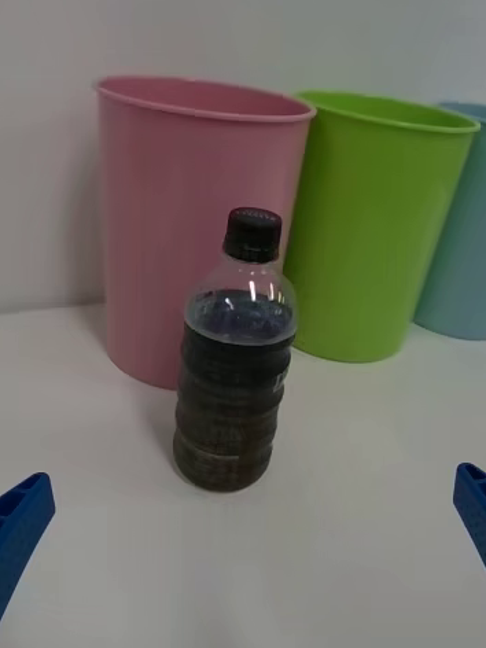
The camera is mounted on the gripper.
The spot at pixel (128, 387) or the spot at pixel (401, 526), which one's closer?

The spot at pixel (401, 526).

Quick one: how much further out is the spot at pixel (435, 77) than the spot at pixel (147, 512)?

243 mm.

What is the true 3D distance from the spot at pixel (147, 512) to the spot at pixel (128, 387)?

135 mm.

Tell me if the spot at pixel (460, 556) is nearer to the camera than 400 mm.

Yes.

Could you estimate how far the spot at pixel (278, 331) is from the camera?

305 mm.

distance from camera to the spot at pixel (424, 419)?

446 mm.

